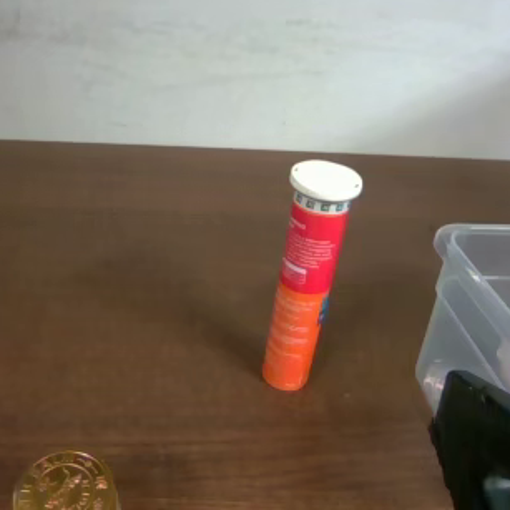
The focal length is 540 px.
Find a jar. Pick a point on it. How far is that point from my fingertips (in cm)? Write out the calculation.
Where the fingertips would meet: pixel (175, 402), depth ≈ 9.5 cm
Jar: pixel (63, 484), depth ≈ 20.7 cm
Ahead = object depth − fingertip depth = 20.7 − 9.5 = 11.2 cm
Right of the fingertips ≈ -4.4 cm
Down from the fingertips ≈ 7.1 cm
Straight-line distance = √(ahead² + right² + down²) = √(11.2² + (-4.4)² + 7.1²) = 14.0 cm
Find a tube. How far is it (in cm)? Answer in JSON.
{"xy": [308, 276], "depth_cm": 27.6}
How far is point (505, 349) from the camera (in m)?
0.233
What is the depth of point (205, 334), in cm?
35.9
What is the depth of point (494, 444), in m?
0.078
